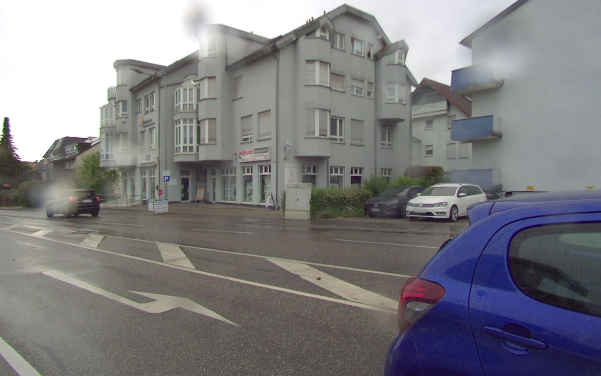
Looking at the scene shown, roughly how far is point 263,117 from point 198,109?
234 inches

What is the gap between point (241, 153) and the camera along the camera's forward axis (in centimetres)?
2469

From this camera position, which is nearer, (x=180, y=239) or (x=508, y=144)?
(x=180, y=239)

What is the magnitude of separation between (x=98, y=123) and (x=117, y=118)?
2.93 m

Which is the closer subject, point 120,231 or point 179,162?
point 120,231

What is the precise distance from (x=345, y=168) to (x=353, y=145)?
68.9 inches

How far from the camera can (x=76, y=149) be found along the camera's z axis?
58.2 meters

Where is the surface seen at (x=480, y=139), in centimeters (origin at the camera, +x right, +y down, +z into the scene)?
(967, -254, 2098)

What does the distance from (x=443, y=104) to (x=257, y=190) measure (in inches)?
954

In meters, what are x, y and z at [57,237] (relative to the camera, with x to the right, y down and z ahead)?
(-8.04, 1.58, 11.89)

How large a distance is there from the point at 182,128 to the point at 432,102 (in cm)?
2751

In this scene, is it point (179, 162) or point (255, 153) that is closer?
point (255, 153)

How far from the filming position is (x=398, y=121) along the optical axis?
2855 centimetres

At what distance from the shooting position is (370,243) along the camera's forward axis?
376 inches

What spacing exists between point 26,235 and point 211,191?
1631 centimetres

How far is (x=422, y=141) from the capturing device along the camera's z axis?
41.2 m

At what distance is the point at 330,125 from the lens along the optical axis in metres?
23.7

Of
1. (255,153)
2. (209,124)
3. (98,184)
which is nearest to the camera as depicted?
(255,153)

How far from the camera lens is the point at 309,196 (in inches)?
640

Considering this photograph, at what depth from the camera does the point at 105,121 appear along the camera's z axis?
3312 centimetres

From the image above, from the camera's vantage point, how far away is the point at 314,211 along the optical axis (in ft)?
55.0

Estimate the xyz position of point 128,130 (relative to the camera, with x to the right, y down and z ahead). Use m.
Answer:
(-14.93, -4.82, 31.63)

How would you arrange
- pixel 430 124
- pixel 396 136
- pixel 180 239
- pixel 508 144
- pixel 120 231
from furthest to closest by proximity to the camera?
1. pixel 430 124
2. pixel 396 136
3. pixel 508 144
4. pixel 120 231
5. pixel 180 239
